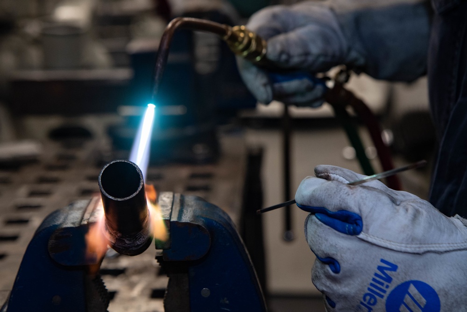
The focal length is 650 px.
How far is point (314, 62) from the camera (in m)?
0.804
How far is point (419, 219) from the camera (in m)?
0.528
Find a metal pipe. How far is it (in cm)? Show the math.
Pixel: (125, 207)
Edge pixels: (117, 161), (132, 254)
Apparent span = √((132 - 117)² + (254 - 161)²) = 94 px
Real span ≈ 7.5 cm
Depth = focal length · real span / apparent span = 650 · 7.5 / 94 = 51.9 cm
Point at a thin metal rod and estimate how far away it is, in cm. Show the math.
Pixel: (356, 183)
Edge pixels: (256, 212), (426, 162)
Apparent span = √((426 - 256)² + (212 - 162)²) = 177 px
Real span ≈ 15.6 cm
Depth = focal length · real span / apparent span = 650 · 15.6 / 177 = 57.3 cm
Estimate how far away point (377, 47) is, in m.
0.824
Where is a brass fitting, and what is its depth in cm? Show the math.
Pixel: (246, 44)
Edge pixels: (227, 31), (265, 57)
Apparent span = √((265 - 227)² + (57 - 31)²) = 46 px
Real span ≈ 5.0 cm
Depth = focal length · real span / apparent span = 650 · 5.0 / 46 = 70.7 cm
